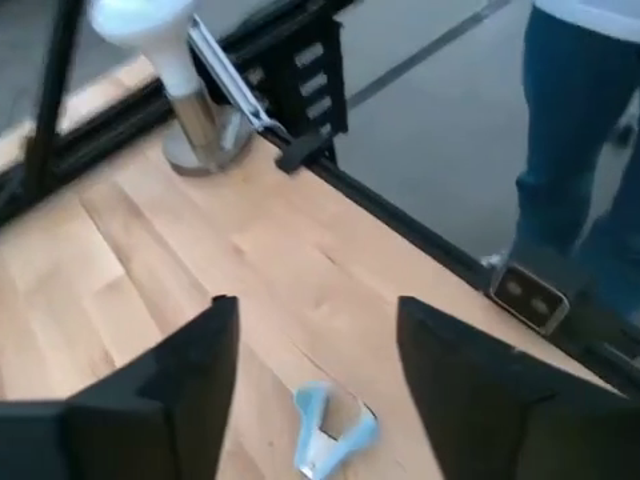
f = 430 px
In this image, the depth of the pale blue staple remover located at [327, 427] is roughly 0.28 m.
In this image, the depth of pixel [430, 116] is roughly 1.76 m.
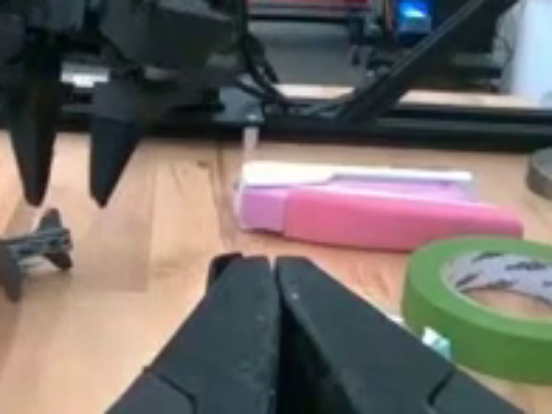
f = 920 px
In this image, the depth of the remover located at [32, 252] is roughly 0.51 m.
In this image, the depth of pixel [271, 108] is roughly 0.78 m.
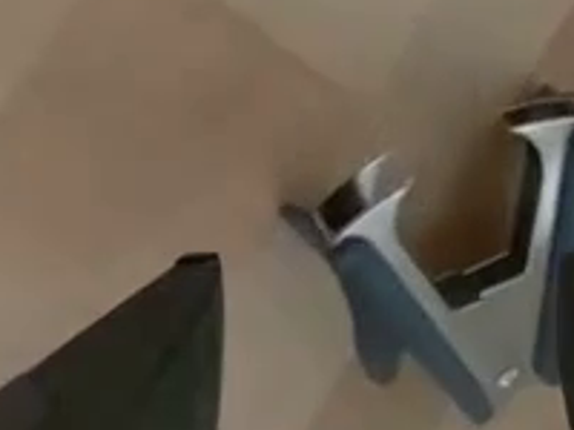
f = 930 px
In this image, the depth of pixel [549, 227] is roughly 0.14 m.
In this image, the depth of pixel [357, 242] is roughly 0.14 m.
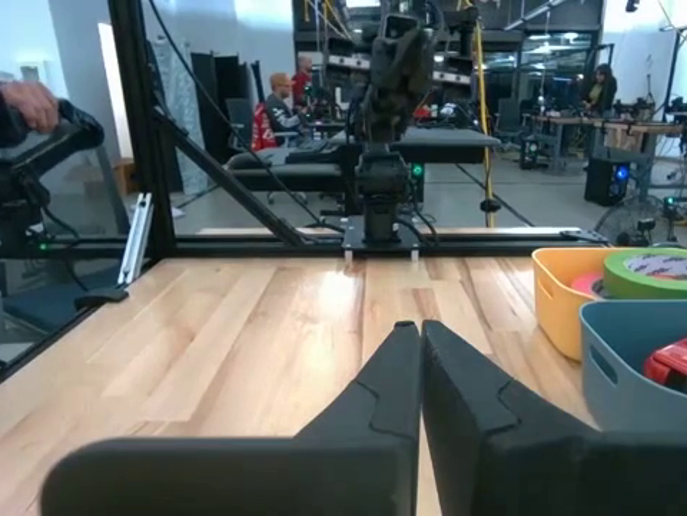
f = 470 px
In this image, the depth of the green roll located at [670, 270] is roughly 0.45 m.
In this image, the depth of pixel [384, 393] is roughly 0.07 m.
